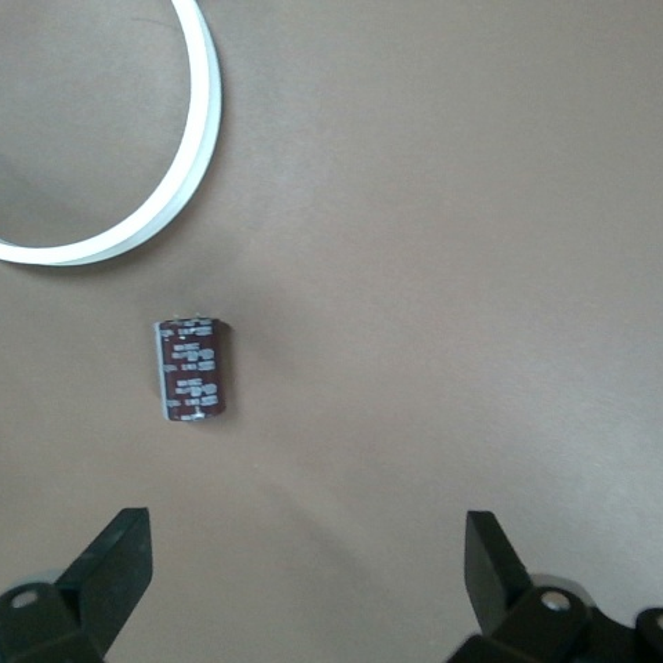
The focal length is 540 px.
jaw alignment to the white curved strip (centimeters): left 5.9; up 13.2
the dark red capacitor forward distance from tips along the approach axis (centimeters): 8.4
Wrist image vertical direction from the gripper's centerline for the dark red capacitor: up
